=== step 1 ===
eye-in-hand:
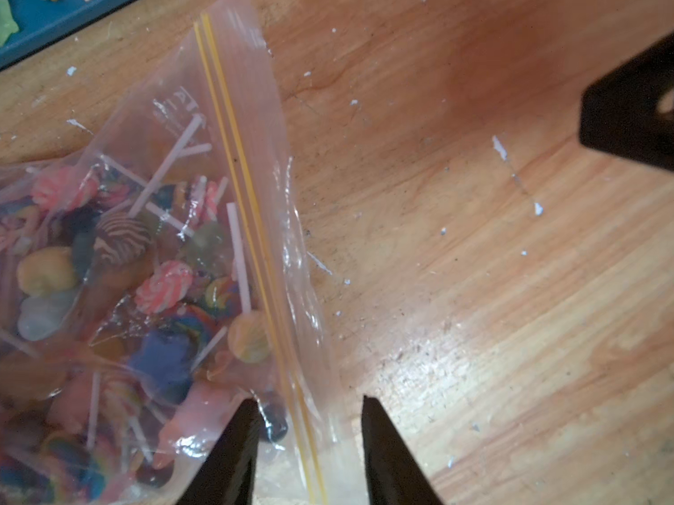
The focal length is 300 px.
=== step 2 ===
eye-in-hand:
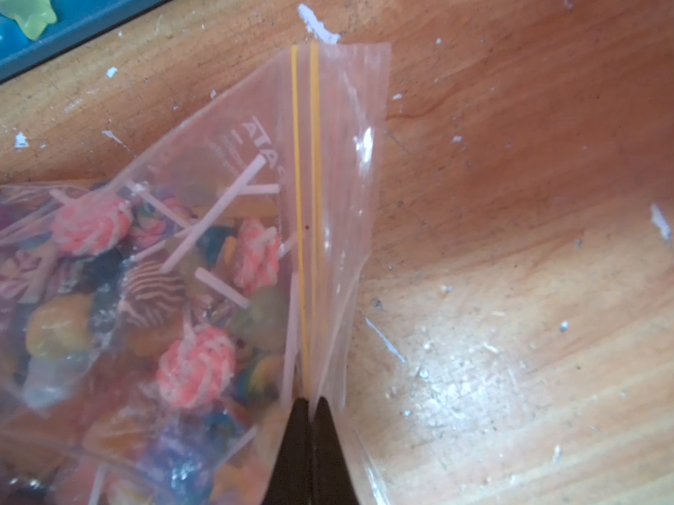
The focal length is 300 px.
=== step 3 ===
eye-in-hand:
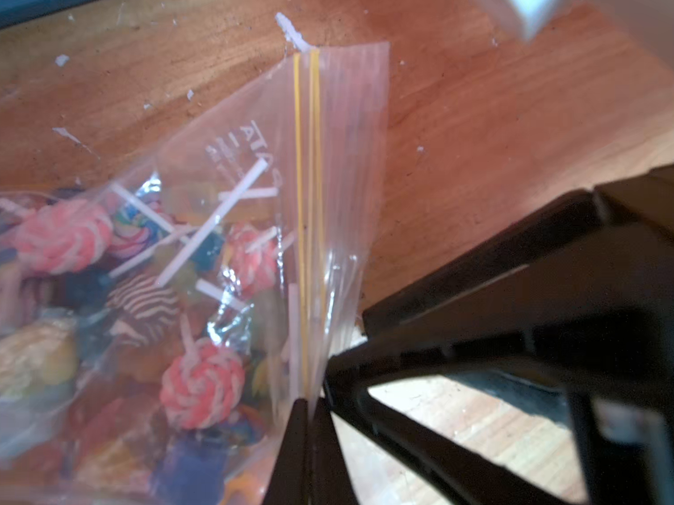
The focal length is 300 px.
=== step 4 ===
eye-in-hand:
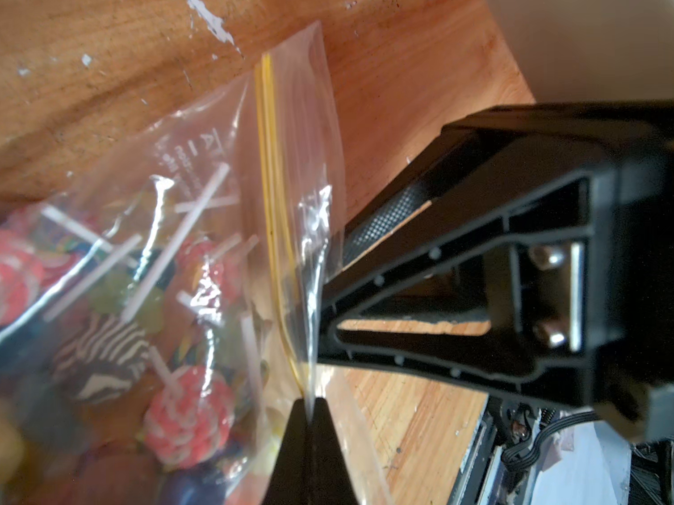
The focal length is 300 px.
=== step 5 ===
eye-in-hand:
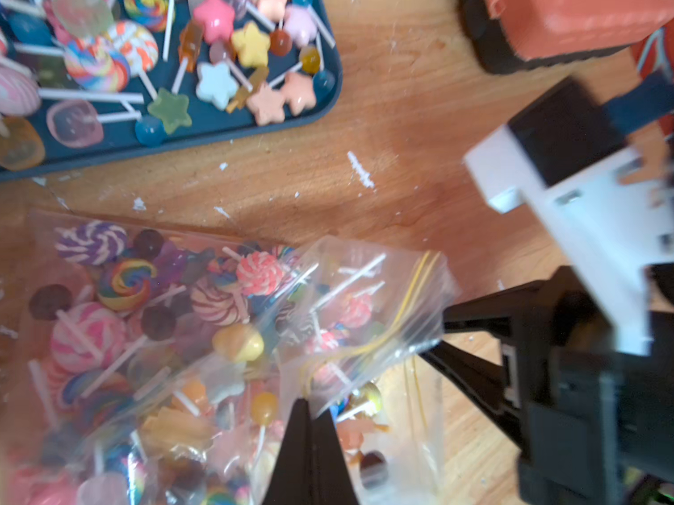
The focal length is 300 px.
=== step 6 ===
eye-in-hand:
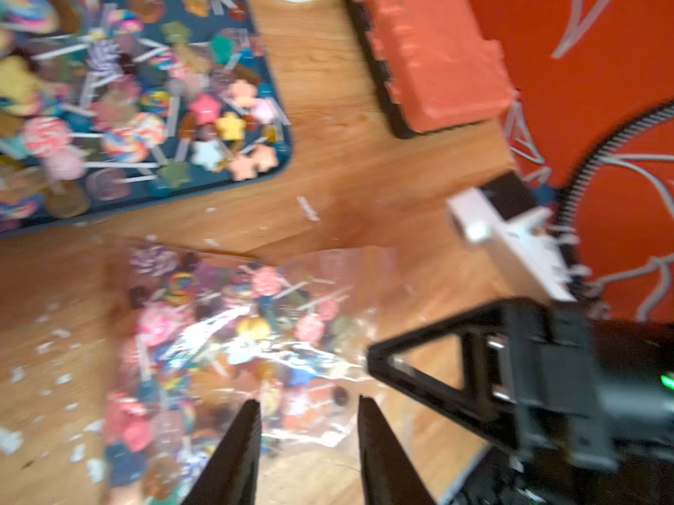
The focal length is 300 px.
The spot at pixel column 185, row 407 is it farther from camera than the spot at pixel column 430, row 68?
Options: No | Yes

No

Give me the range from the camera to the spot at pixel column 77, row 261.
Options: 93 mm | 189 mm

189 mm

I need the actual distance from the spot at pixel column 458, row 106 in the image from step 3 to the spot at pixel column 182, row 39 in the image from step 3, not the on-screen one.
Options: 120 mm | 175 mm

120 mm

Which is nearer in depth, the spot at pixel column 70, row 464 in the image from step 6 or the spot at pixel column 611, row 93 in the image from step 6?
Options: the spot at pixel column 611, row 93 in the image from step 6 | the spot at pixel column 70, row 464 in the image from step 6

the spot at pixel column 70, row 464 in the image from step 6

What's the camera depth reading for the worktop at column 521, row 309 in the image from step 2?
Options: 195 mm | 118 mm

118 mm

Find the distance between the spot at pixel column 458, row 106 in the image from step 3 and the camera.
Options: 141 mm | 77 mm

141 mm

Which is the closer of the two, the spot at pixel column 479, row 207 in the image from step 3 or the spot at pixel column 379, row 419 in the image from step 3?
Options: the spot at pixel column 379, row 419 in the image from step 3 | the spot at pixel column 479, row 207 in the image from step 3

the spot at pixel column 379, row 419 in the image from step 3

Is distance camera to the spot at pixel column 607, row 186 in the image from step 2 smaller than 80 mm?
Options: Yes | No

No

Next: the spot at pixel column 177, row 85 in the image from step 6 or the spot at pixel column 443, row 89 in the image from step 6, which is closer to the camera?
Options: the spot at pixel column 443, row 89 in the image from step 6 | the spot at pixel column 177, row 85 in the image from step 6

the spot at pixel column 177, row 85 in the image from step 6

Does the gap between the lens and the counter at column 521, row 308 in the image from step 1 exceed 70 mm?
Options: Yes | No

Yes

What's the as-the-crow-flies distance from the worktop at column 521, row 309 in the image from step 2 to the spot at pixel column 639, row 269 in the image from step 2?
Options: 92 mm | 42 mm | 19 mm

42 mm

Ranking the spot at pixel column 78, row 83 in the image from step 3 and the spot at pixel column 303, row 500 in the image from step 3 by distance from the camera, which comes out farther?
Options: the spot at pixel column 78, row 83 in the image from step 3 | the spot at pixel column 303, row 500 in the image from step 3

the spot at pixel column 78, row 83 in the image from step 3

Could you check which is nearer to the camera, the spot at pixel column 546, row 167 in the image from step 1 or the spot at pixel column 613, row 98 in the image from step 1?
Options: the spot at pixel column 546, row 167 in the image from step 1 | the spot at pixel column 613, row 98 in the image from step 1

the spot at pixel column 613, row 98 in the image from step 1

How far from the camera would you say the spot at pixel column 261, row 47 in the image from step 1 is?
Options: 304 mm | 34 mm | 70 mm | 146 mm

146 mm

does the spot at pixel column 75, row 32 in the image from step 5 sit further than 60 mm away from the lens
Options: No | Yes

Yes

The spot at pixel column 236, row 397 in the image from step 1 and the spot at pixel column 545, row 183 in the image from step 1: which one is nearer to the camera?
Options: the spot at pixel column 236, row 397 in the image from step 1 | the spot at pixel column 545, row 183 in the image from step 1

the spot at pixel column 236, row 397 in the image from step 1

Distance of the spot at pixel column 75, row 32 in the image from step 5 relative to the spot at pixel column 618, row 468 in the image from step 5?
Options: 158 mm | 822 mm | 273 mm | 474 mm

273 mm

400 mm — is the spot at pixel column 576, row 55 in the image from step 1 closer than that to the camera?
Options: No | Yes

Yes

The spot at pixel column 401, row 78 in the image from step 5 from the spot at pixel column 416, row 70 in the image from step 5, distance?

17 mm.

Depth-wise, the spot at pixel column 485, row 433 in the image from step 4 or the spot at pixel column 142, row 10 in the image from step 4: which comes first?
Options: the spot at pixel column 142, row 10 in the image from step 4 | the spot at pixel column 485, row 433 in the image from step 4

the spot at pixel column 142, row 10 in the image from step 4

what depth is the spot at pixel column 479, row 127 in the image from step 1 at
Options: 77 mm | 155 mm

155 mm

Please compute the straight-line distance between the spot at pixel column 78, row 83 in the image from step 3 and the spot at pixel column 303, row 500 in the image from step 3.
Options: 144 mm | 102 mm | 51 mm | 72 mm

144 mm

